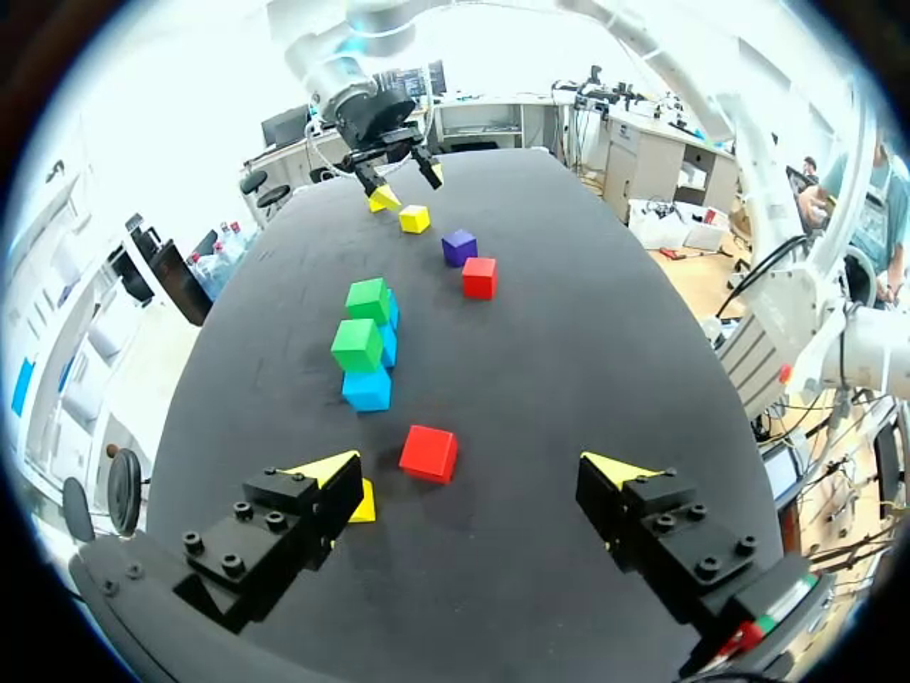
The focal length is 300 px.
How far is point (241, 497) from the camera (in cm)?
18.8
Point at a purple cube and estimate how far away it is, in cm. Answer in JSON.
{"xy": [459, 245], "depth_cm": 32.5}
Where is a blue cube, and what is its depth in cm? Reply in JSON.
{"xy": [364, 390], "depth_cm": 21.9}
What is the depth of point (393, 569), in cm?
16.0
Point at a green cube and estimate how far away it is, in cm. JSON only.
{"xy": [359, 340], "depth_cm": 21.0}
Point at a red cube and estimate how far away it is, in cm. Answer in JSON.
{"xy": [431, 448], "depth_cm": 18.8}
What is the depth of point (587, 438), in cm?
20.9
